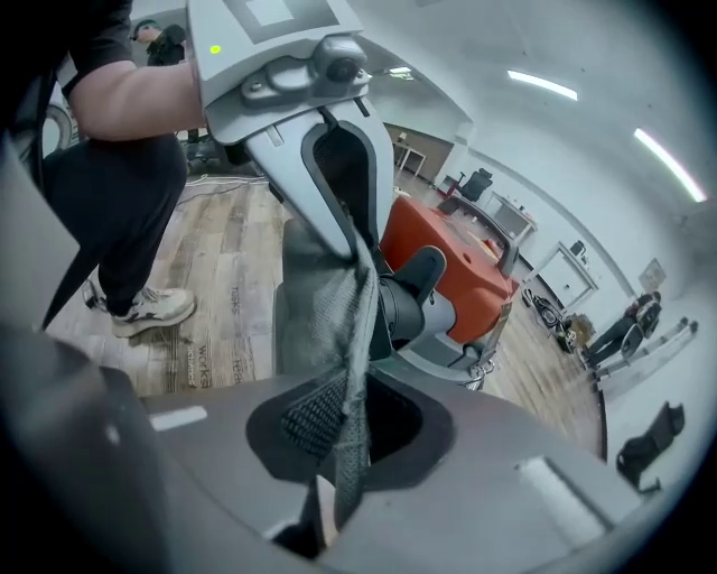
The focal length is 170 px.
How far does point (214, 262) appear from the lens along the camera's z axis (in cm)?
52.7

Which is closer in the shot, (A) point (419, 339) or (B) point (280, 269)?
(A) point (419, 339)

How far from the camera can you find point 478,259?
0.509 feet

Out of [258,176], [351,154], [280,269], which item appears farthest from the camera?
[258,176]

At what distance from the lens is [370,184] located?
0.371 feet

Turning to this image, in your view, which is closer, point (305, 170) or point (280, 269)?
point (305, 170)

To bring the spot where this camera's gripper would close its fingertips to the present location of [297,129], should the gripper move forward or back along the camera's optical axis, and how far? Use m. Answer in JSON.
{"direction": "back", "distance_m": 0.030}

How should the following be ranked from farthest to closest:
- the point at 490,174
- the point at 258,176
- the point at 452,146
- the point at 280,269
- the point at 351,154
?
1. the point at 452,146
2. the point at 490,174
3. the point at 258,176
4. the point at 280,269
5. the point at 351,154

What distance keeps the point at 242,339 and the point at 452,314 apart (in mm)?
514

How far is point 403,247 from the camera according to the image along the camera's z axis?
0.593 ft

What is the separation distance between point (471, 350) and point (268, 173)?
26.0cm

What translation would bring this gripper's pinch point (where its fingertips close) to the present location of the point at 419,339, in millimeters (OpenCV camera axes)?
(71, 7, 55)

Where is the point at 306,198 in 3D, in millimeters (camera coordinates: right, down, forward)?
(-31, -50, 95)

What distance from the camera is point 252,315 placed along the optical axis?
471mm

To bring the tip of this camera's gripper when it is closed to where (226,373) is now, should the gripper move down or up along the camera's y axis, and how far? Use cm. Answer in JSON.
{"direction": "down", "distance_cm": 18.8}

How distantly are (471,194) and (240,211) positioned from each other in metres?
4.499

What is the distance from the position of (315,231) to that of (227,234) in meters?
0.786

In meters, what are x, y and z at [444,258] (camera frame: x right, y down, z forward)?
(0.063, -0.016, 0.114)

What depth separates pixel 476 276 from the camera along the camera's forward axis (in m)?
0.136

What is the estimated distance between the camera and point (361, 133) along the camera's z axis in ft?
0.315

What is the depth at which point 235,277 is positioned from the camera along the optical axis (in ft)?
1.734

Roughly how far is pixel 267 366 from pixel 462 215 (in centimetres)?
404.5

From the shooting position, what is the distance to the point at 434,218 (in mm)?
185

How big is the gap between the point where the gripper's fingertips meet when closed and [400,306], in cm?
6.0

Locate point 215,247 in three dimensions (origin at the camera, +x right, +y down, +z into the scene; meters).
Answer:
(-0.586, -0.139, 0.572)

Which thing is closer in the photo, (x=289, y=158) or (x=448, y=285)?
(x=289, y=158)
